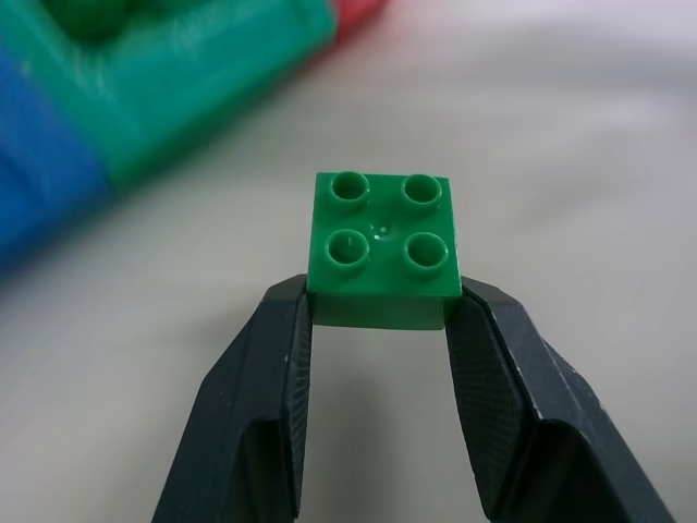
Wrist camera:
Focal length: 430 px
Where along the depth axis is the small green block located at <380, 241>, counting from the camera, in inches? A rough figure will do. Leave out the unit.
Answer: 4
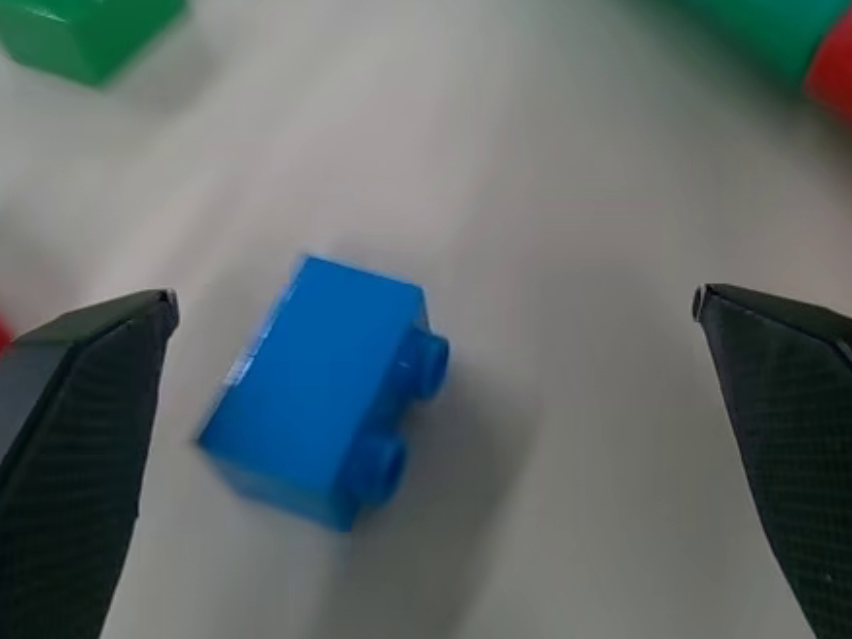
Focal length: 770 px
Where along the depth axis is the block located at <321, 391>, counting from the camera, in inches? A rough figure will do. Leave out the unit.
Answer: 4
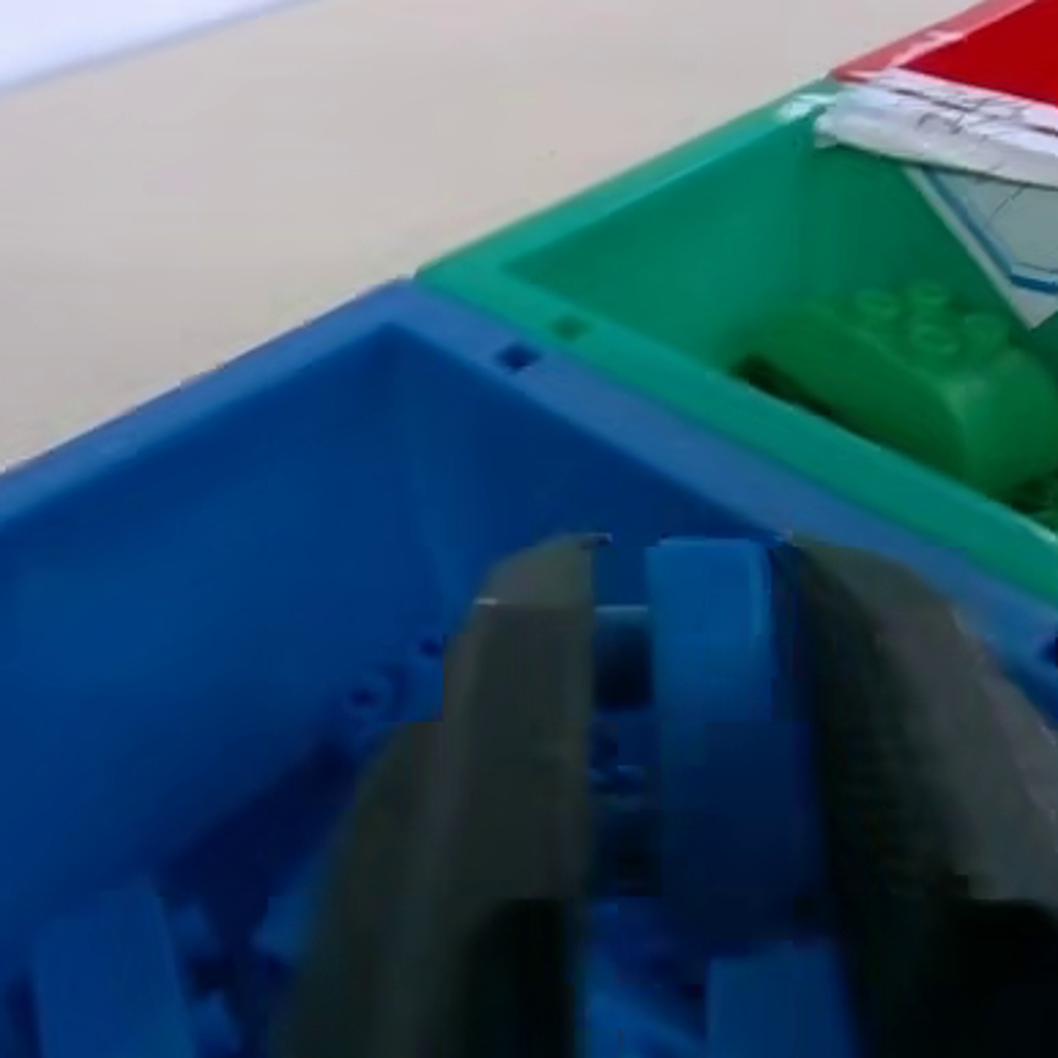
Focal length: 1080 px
Where along the depth axis is the blue block located at <714, 720>, counting from the camera, in inches? A rough figure will do. Leave out the unit.
Answer: 3
